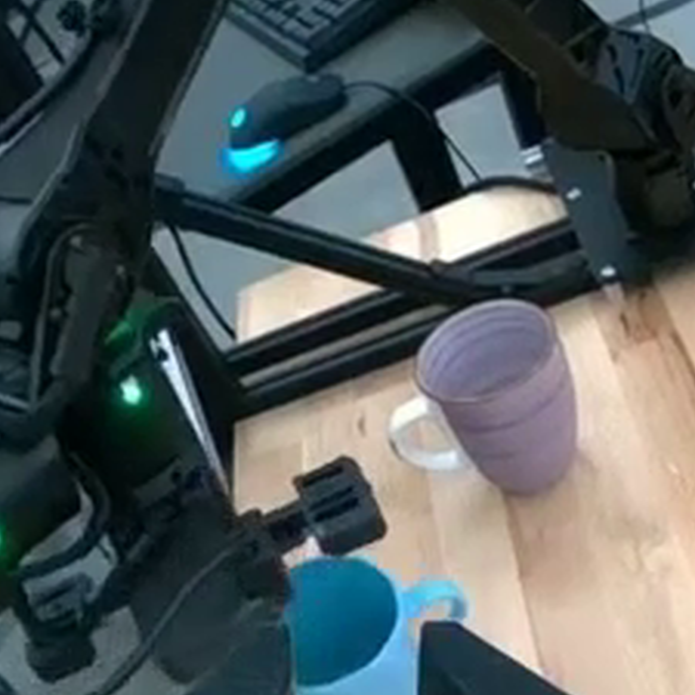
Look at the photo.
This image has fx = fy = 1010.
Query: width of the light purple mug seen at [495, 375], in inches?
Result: About 4in across.
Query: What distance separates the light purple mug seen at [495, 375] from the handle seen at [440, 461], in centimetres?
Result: Looks like 7cm.
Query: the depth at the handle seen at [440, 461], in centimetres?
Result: Roughly 63cm from the viewpoint.
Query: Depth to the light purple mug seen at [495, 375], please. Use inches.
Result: Approximately 24in.
